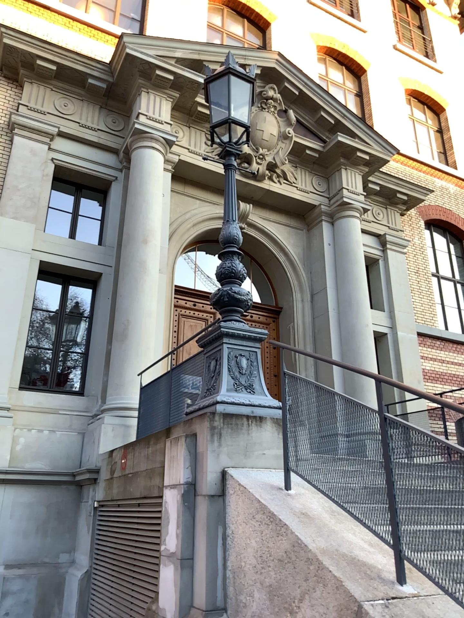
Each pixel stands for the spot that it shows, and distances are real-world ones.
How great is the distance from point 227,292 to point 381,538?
248 centimetres

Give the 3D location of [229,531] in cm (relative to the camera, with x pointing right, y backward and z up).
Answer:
(-1, -332, -148)

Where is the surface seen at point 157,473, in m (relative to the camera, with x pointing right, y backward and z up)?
(-0.58, -4.02, -1.34)

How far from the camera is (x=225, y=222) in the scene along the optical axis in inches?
185

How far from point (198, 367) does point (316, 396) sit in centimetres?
142

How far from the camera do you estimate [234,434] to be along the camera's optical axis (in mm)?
3701

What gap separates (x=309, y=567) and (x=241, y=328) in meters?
2.10

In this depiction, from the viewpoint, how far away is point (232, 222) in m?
4.73

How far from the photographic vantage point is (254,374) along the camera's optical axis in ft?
13.6

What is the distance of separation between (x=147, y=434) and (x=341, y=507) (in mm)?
2264

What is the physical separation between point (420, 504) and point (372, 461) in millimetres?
417

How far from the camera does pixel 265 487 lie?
325cm

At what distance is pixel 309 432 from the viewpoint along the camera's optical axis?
328 cm

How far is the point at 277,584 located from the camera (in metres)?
2.76

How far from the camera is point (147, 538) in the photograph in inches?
161

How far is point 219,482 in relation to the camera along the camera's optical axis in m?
3.48

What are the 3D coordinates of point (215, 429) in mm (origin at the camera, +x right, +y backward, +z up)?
(-114, -3674, -913)
